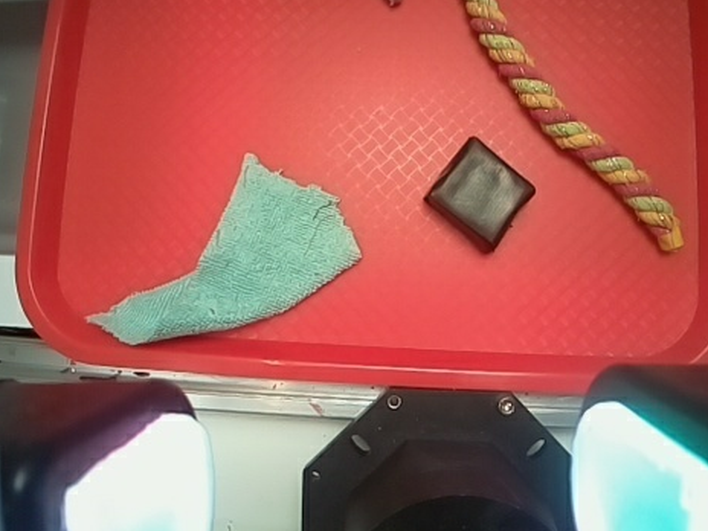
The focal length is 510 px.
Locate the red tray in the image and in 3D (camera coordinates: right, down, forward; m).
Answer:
(180, 41), at (-0.115, -0.147, 0.323)

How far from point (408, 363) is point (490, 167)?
12.5 cm

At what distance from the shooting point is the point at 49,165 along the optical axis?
1.056ft

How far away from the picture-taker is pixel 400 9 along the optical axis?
1.031 feet

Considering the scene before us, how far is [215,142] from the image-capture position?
321mm

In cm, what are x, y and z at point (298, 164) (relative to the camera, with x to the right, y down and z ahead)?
(-3.5, -6.4, 31.6)

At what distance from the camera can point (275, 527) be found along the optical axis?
0.316 metres

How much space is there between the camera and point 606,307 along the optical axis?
30.1 cm

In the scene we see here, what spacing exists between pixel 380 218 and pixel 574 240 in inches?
4.73

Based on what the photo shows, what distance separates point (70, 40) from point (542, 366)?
0.370 meters

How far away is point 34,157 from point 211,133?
0.117 meters

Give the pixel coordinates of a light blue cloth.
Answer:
[235, 261]

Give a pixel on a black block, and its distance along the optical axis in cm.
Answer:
(479, 193), 29.2 cm

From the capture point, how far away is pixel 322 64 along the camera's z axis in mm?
317

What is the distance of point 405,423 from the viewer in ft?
0.961

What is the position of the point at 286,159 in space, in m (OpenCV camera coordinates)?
(-0.043, -0.067, 0.317)

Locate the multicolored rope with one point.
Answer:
[560, 112]

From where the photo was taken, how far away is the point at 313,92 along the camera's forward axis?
317mm
